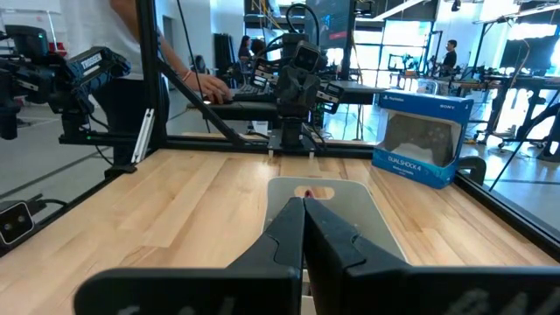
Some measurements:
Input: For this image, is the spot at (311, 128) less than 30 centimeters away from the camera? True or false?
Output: false
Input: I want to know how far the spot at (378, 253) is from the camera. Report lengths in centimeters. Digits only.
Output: 6.4
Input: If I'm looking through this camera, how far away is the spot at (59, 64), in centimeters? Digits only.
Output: 67.4
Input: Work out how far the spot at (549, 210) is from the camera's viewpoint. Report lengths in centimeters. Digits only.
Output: 220.9
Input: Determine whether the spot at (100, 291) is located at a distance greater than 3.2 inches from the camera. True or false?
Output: false
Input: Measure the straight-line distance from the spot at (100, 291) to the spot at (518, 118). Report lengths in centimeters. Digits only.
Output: 490.7
